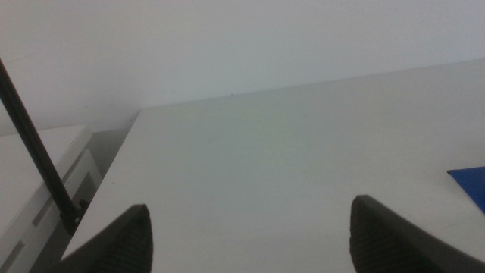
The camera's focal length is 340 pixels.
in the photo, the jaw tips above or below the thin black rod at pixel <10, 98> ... below
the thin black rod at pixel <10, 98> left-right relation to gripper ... left
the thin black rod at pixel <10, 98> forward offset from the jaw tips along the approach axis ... 30 centimetres
